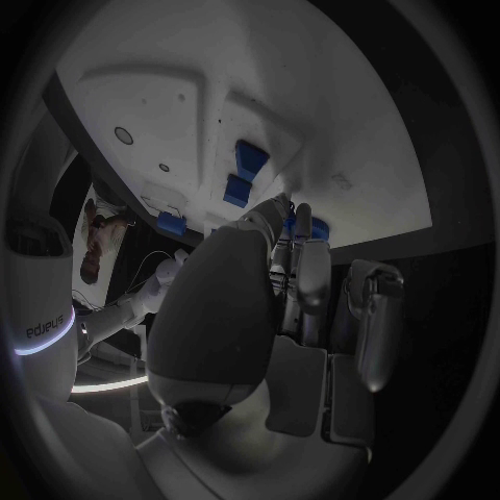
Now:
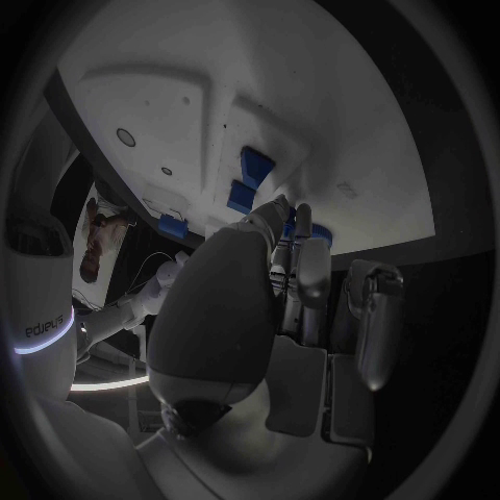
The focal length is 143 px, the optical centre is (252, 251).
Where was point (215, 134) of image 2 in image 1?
[210, 130]
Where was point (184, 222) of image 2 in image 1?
[182, 219]
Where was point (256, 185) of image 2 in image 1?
[251, 178]
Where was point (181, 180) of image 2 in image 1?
[179, 176]
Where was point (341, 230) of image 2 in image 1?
[337, 223]
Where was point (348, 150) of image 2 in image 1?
[341, 141]
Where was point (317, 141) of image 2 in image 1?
[310, 132]
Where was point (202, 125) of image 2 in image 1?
[198, 121]
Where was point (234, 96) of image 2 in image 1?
[228, 91]
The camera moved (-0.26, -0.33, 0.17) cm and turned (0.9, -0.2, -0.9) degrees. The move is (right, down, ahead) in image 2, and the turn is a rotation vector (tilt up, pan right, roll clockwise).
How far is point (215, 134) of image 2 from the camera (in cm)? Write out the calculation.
Same point in image 1: (210, 130)
Lens distortion: too large to triangulate
Depth by eye: about 9.1 cm
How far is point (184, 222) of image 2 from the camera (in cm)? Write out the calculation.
Same point in image 1: (182, 219)
Lens distortion: too large to triangulate
Depth by eye: about 28.5 cm
